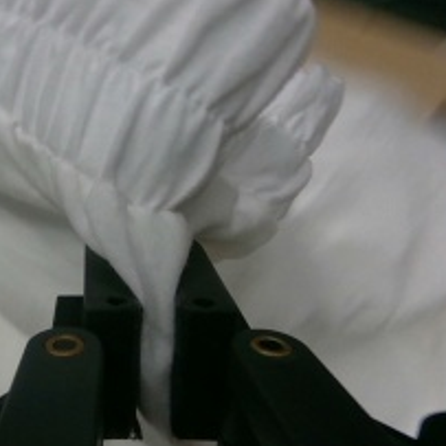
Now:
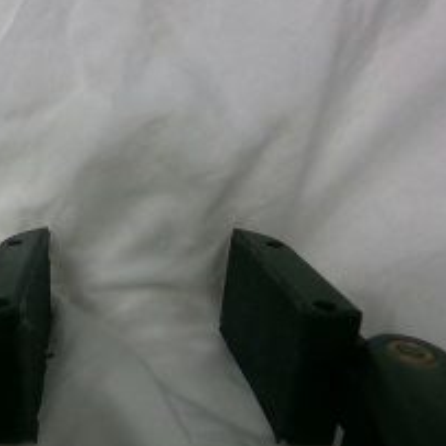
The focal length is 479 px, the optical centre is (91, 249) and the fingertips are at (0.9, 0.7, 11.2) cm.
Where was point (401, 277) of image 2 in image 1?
[362, 284]
